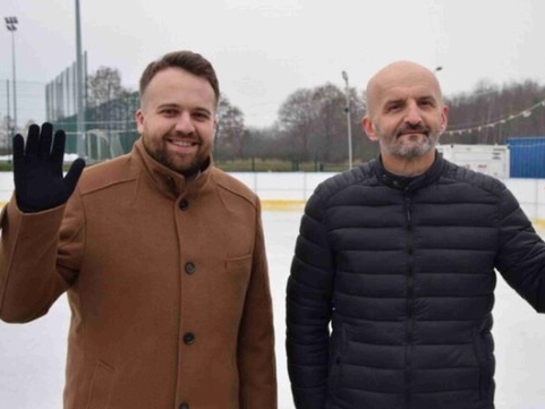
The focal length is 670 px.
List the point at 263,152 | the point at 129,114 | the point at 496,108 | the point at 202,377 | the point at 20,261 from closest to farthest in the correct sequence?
1. the point at 20,261
2. the point at 202,377
3. the point at 129,114
4. the point at 263,152
5. the point at 496,108

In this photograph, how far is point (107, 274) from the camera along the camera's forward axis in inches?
68.5

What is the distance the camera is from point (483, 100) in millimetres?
42717

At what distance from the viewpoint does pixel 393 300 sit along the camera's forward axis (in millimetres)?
1873

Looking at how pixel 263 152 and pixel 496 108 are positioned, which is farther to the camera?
pixel 496 108

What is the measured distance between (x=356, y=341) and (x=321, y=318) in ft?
0.51

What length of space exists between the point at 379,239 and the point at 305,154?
983 inches

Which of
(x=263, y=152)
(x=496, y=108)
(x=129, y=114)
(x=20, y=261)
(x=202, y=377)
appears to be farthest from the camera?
(x=496, y=108)

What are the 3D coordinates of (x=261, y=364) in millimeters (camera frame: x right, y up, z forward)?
(-34, -491, 2053)

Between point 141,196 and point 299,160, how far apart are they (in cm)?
2217

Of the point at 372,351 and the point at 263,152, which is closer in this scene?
the point at 372,351

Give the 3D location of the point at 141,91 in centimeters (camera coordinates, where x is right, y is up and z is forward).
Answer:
(-36, 31, 186)

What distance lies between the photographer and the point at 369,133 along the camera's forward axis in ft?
6.64

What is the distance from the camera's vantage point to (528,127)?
136 ft

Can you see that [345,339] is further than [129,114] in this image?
No

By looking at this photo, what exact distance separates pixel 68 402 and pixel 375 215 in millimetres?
983

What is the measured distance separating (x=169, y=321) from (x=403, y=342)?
2.14 ft

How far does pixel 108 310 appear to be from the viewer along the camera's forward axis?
175 cm

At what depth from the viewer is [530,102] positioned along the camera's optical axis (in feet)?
129

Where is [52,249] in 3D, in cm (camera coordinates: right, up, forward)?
(-50, -10, 153)

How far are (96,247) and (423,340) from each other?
3.02 ft

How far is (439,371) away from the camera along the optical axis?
1837 millimetres

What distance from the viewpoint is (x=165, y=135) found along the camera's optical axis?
1.77 meters
